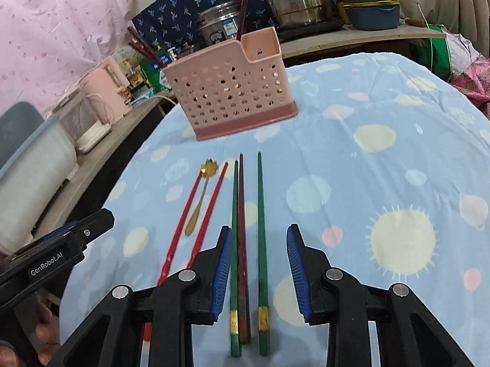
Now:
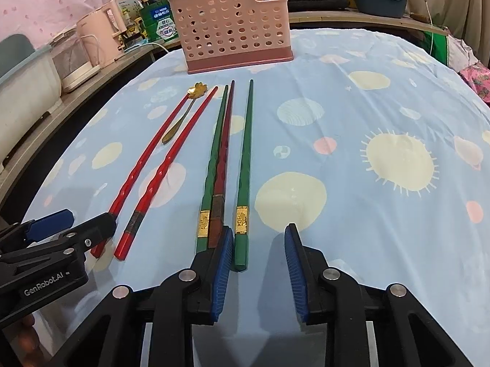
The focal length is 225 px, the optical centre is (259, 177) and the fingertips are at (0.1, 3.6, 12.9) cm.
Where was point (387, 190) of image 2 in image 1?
[386, 280]
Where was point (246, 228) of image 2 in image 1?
[267, 325]
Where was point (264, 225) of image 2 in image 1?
[282, 320]
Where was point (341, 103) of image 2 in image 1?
[347, 177]
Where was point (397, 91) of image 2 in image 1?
[402, 146]
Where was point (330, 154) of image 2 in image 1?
[336, 245]
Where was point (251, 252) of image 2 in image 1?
[272, 341]
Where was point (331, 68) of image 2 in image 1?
[336, 126]
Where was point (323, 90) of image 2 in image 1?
[329, 160]
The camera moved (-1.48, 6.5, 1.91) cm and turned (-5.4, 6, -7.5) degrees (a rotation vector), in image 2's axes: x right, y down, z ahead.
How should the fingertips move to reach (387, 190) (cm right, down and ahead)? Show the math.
Same point in image 1: (386, 280)
Lens distortion: too large to triangulate
Depth ~ 13.3 cm
Right of the camera ~ 8.6 cm
Down from the camera ~ 0.9 cm
From the fingertips = (right, down, depth) - fingertips = (8.6, 0.9, 13.3) - (0.1, 3.6, 12.9) = (8.5, -2.7, 0.4) cm
Between the fingers? no
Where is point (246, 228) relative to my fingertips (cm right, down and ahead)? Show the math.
Same point in image 1: (267, 325)
Lens distortion: too large to triangulate
Depth ~ 13.2 cm
Right of the camera = (x - centre x) * depth / focal length = (246 - 259) * 13.2 / 225 = -0.8 cm
Down from the camera = (y - centre y) * depth / focal length = (228 - 177) * 13.2 / 225 = 3.0 cm
From the fingertips = (right, down, depth) - fingertips = (-0.8, 3.0, 13.2) - (0.1, 3.6, 12.9) = (-0.9, -0.6, 0.3) cm
Between the fingers? yes
